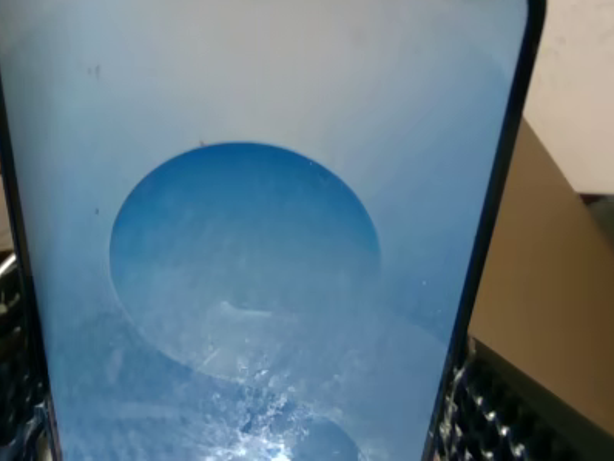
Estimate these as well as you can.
### sideways and vertical correction to aim the gripper at the phone located at [256, 84]?
Options: right by 2 millimetres; down by 54 millimetres | right by 2 millimetres; up by 54 millimetres
right by 2 millimetres; up by 54 millimetres

